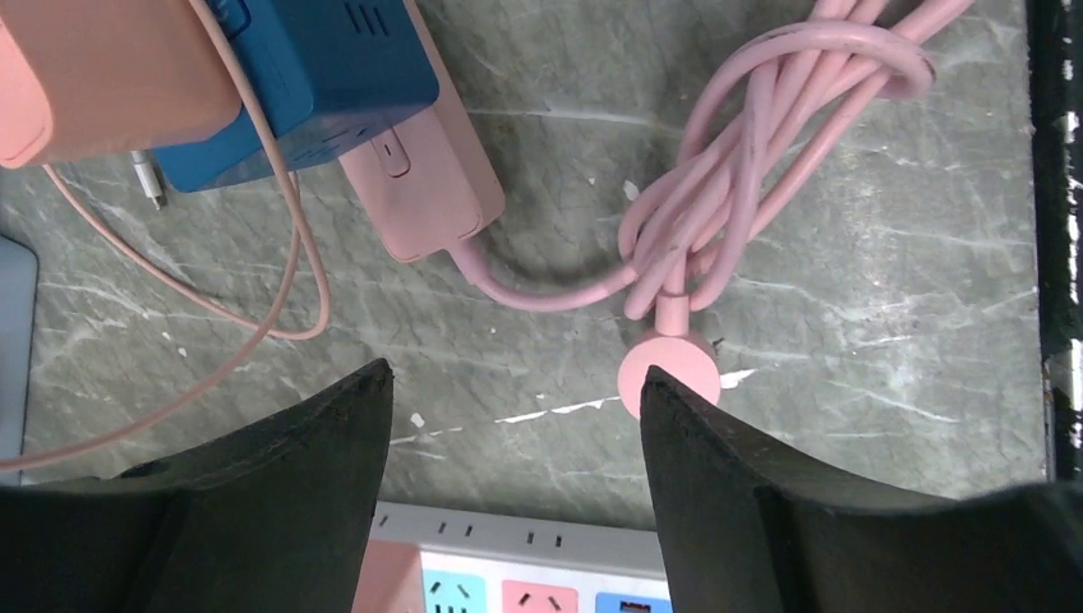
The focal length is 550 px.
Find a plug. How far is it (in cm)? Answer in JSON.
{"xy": [419, 173], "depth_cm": 19.1}
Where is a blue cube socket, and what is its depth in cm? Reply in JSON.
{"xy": [332, 56], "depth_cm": 13.4}
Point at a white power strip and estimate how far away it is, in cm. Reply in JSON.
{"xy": [588, 567], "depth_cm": 23.5}
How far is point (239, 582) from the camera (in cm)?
7.2
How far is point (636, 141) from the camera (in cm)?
20.5
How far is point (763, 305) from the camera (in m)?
0.218
